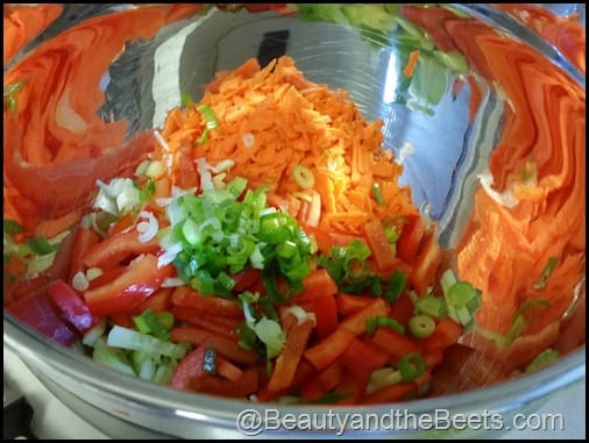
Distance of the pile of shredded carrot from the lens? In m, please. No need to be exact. 0.55 metres
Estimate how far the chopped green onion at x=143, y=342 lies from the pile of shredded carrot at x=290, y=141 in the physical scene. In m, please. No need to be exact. 0.13 metres
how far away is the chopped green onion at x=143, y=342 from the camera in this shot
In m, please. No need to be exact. 0.48 metres
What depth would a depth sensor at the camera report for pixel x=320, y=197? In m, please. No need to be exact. 0.54 metres
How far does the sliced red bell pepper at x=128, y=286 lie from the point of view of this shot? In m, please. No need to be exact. 0.49 metres
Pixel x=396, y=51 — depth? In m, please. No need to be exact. 0.55 metres
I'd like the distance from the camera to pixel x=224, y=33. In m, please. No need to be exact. 0.56 metres
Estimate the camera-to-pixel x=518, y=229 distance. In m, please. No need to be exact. 0.50 metres
